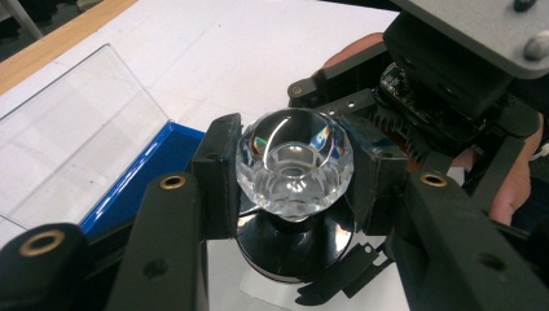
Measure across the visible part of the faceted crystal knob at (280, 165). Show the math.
True size: about 3.6 cm
Edges: (237, 165), (352, 165)
Size in pixels = 352 - 237 = 115 px
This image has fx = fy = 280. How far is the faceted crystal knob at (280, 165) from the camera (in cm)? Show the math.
Depth = focal length * true size / size in pixels = 280 * 3.6 / 115 = 8.8 cm
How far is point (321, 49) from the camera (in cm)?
37.6
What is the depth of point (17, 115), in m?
0.178
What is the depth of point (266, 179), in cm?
8.2
